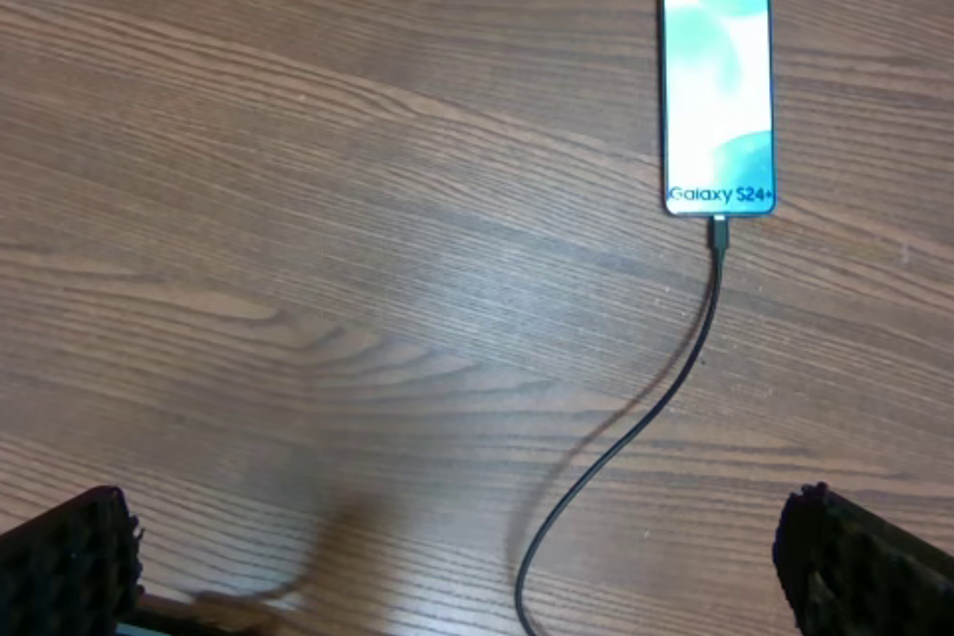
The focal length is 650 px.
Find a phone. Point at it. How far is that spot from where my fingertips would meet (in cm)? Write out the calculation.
Where the fingertips would meet: pixel (439, 526), depth: about 9.5 cm
Phone: pixel (715, 16), depth: about 42.8 cm
Forward = object depth - fingertip depth = 42.8 - 9.5 = 33.3 cm
Right of the fingertips: about 18.1 cm
Down from the fingertips: about -22.2 cm
Straight-line distance = sqrt(forward^2 + right^2 + down^2) = sqrt(33.3^2 + 18.1^2 + (-22.2)^2) = 43.9 cm
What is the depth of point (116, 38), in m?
0.415
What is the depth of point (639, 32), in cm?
43.5
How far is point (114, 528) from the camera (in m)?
0.093
